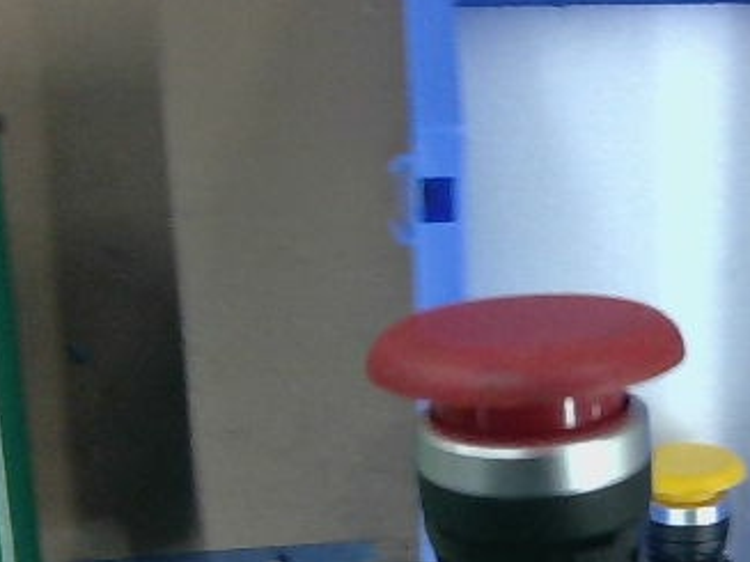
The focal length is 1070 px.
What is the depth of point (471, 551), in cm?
13.8
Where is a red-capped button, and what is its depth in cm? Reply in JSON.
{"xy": [510, 368], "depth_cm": 13.3}
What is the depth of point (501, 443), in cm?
13.3
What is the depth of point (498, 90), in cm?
34.6
